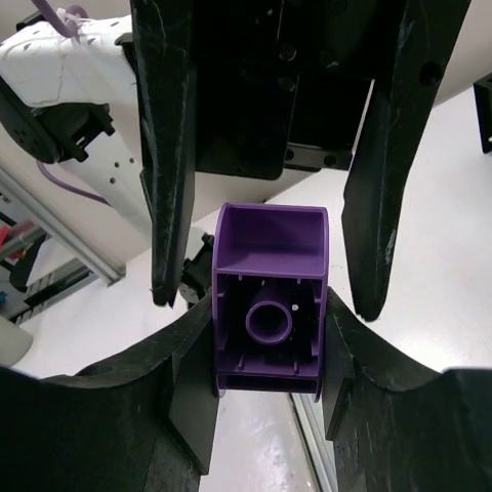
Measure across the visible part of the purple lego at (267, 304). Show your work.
Real size ≈ 5.8 cm
Endpoints: (263, 390), (273, 205)
Size in the image = √((273 − 263)² + (390 − 205)²) = 185 px
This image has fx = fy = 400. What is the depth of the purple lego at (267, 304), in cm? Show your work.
Depth = focal length × real size / size in the image = 400 × 5.8 / 185 = 12.5 cm
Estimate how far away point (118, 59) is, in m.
0.28
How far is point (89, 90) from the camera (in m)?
0.33
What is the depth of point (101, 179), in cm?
45.5
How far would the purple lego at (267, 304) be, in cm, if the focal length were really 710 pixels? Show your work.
Depth = focal length × real size / size in the image = 710 × 5.8 / 185 = 22.3 cm
